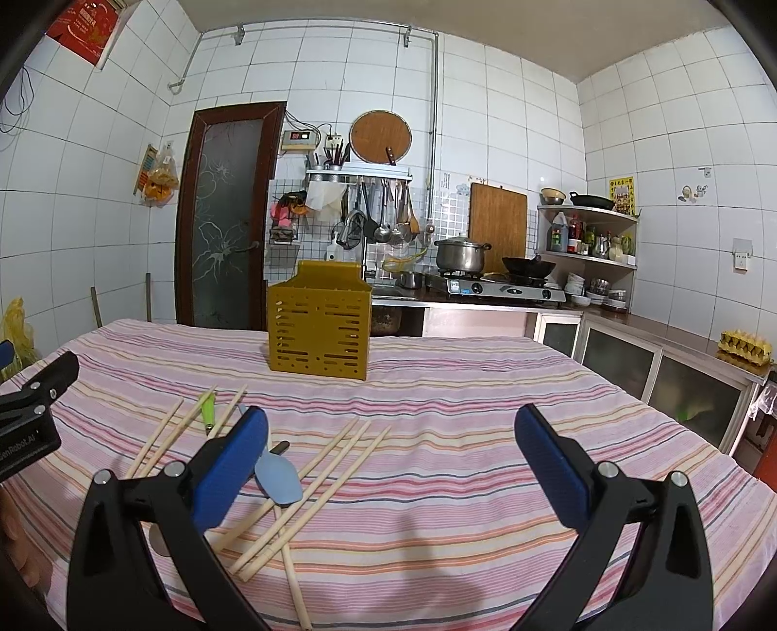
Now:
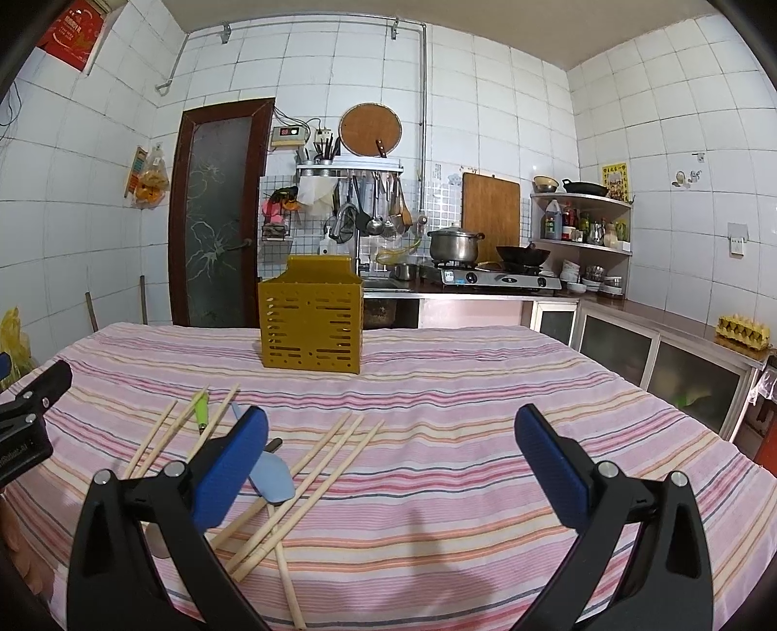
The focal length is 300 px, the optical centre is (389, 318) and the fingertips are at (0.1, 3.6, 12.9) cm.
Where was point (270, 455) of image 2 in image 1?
[278, 458]
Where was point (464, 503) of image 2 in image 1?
[468, 509]
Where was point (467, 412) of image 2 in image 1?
[472, 421]
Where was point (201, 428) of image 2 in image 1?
[208, 429]
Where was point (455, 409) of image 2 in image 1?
[460, 418]
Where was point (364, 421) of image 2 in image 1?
[371, 427]
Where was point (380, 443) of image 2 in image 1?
[387, 449]
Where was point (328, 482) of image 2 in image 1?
[335, 486]
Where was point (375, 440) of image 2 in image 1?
[381, 446]
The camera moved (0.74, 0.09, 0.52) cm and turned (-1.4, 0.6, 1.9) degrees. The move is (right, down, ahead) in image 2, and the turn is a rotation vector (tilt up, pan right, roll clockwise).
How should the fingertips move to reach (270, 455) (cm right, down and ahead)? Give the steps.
In image 1: (278, 458)
Lens distortion: too large to triangulate
Estimated depth ≈ 21.6 cm
Right of the camera ≈ -9.9 cm
Down from the camera ≈ 11.4 cm
Offset = (right, down, depth) − fingertips = (-9.9, 11.4, 21.6) − (0.1, 3.6, 12.9) = (-10.0, 7.8, 8.7) cm
Between the fingers? no
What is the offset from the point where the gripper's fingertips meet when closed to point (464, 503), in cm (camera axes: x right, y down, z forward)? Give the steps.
In image 1: (468, 509)
Lens distortion: too large to triangulate
Estimated depth ≈ 19.1 cm
Right of the camera ≈ 5.7 cm
Down from the camera ≈ 14.0 cm
Offset = (right, down, depth) − fingertips = (5.7, 14.0, 19.1) − (0.1, 3.6, 12.9) = (5.6, 10.4, 6.2) cm
Between the fingers? no
